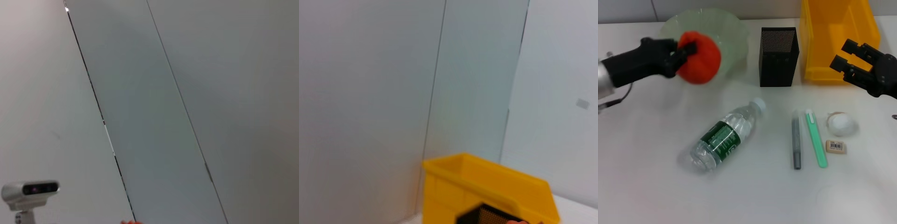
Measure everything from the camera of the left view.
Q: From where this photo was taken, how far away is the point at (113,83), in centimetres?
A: 89.9 centimetres
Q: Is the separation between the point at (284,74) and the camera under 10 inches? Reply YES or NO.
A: NO
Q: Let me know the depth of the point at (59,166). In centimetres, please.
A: 86.4 centimetres
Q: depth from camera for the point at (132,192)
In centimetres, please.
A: 95.1 centimetres
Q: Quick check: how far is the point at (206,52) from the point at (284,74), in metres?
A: 0.170 metres
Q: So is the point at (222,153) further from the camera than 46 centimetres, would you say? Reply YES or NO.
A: YES
